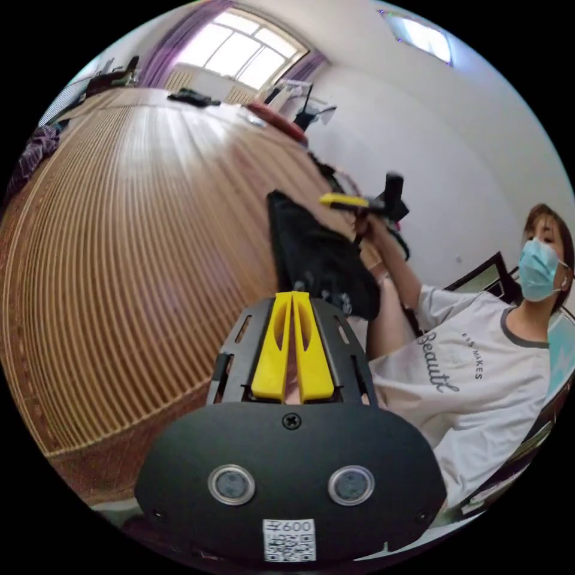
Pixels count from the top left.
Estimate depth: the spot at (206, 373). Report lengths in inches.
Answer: 16.4
